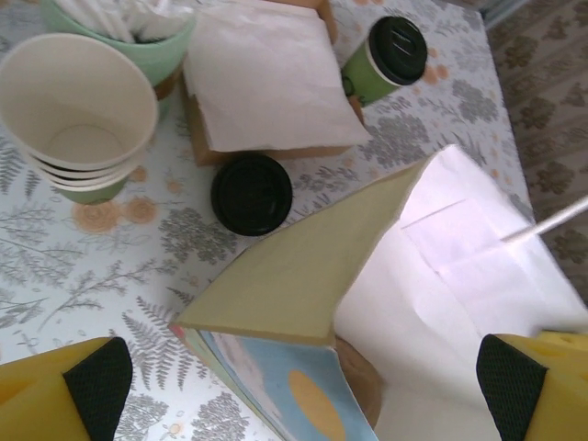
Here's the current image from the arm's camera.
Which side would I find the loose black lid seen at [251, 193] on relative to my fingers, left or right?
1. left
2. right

1.

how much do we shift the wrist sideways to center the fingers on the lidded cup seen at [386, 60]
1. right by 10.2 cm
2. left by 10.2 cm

1.

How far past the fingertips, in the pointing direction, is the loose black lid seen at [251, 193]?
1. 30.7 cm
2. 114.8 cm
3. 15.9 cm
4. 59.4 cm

1.

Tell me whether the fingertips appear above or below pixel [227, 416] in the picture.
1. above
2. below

1.

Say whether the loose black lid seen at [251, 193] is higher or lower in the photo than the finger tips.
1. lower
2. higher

2.

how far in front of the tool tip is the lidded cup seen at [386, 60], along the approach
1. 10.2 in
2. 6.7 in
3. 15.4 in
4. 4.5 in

3.

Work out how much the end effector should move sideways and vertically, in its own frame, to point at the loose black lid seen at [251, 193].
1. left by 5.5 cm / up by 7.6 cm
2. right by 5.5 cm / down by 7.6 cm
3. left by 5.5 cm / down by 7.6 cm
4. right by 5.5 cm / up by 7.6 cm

3.

